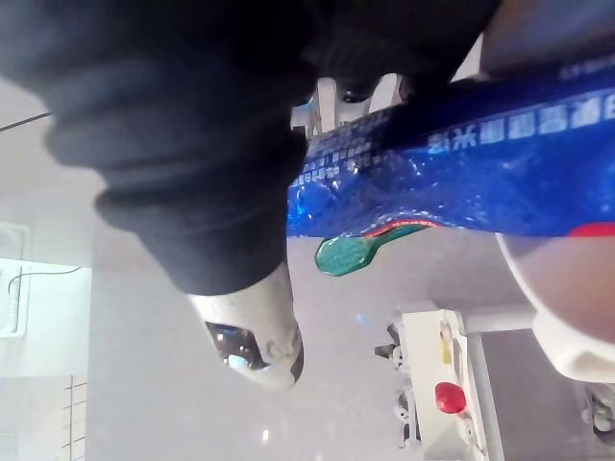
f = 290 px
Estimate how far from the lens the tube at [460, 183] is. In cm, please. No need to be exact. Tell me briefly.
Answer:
The distance between the lens and the tube at [460, 183] is 8 centimeters.
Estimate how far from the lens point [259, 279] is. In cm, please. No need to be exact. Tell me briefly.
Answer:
The distance between the lens and point [259, 279] is 8 centimeters.
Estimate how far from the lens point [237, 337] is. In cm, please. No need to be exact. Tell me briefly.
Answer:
The distance between the lens and point [237, 337] is 8 centimeters.
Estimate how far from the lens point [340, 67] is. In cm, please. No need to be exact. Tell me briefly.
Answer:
The distance between the lens and point [340, 67] is 7 centimeters.
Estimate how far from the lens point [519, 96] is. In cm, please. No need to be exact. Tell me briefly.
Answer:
The distance between the lens and point [519, 96] is 6 centimeters.
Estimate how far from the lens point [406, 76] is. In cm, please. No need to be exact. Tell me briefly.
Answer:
The distance between the lens and point [406, 76] is 8 centimeters.
